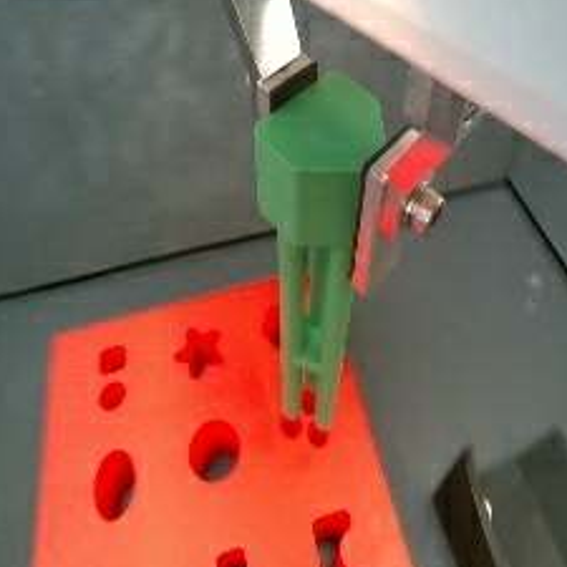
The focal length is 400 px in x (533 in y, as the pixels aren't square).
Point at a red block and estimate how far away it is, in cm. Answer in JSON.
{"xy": [139, 520], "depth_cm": 25.8}
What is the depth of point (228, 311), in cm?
33.8
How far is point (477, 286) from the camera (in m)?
0.428
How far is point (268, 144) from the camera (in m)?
0.119
